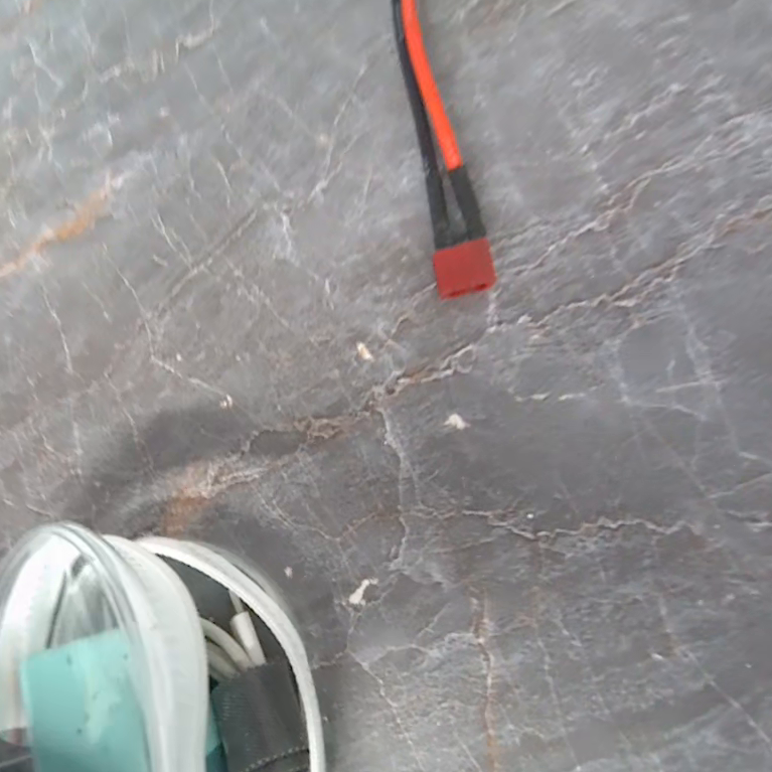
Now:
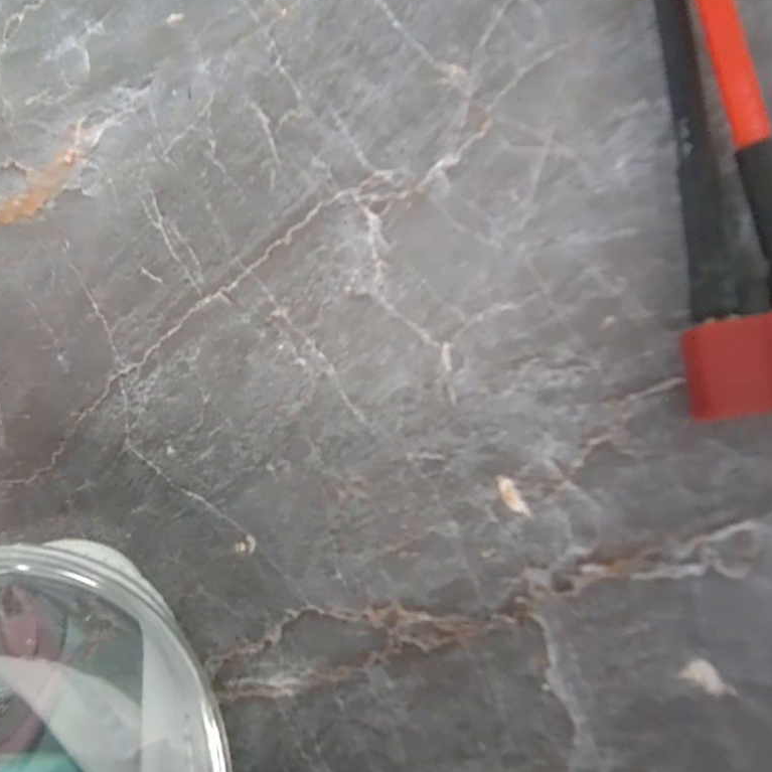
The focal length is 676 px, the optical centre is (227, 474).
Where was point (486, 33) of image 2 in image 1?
[337, 118]
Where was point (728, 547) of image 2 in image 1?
[462, 358]
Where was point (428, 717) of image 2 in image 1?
[330, 471]
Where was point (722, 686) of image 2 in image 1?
[463, 424]
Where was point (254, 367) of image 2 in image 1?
[224, 305]
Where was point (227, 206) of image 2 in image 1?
[203, 217]
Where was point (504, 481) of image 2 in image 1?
[360, 345]
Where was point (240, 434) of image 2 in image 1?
[219, 342]
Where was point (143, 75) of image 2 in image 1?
[146, 146]
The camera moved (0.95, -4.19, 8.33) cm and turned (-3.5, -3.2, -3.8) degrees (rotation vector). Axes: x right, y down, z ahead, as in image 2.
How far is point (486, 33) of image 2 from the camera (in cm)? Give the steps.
Match in image 1: (337, 118)
Lens distortion: small, but non-square pixels can throw off triangulation
Depth by eye ≈ 10.3 cm
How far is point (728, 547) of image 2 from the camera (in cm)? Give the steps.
Match in image 1: (462, 358)
Lens distortion: small, but non-square pixels can throw off triangulation
Depth by eye ≈ 8.4 cm
